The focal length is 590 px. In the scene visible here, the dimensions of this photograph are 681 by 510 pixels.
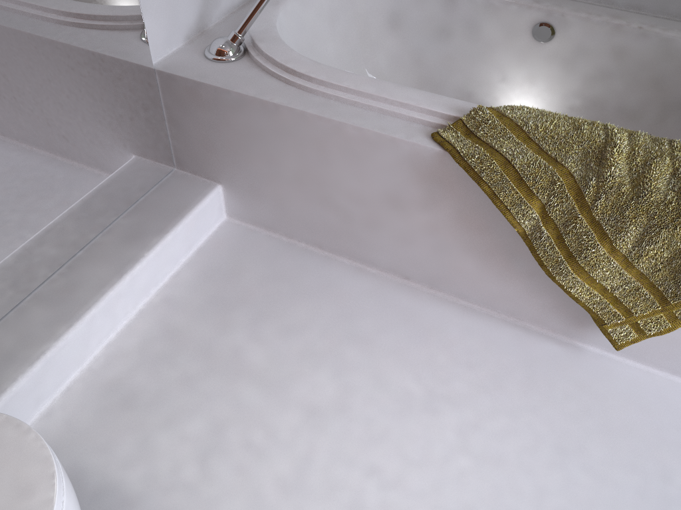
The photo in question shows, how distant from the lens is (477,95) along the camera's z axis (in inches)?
82.7

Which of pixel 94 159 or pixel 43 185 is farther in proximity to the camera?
pixel 94 159

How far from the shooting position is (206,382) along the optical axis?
1400mm

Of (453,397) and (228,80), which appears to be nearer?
(453,397)

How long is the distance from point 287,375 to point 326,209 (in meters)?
0.46

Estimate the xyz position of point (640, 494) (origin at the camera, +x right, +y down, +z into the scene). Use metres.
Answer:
(0.63, 0.50, 1.24)

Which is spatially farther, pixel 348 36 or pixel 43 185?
pixel 348 36

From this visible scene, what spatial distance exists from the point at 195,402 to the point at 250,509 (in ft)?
0.94

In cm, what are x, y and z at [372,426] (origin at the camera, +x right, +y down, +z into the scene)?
(7, 39, 133)

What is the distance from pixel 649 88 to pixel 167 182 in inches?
59.5

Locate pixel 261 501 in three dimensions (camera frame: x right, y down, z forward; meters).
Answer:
(-0.16, 0.50, 1.20)

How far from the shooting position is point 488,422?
4.42 feet

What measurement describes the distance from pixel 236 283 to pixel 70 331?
17.4 inches

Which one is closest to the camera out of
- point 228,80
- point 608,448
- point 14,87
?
point 14,87

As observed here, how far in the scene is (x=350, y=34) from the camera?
2051 mm

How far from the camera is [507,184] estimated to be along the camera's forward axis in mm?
1262

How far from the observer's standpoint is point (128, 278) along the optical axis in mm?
1469

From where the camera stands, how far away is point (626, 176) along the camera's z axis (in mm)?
1211

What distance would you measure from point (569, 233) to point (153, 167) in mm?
1121

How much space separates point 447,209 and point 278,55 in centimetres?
61

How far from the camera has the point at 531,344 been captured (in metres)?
1.51

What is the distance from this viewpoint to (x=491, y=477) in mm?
1254

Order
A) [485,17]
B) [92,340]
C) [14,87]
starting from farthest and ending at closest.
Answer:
1. [485,17]
2. [92,340]
3. [14,87]
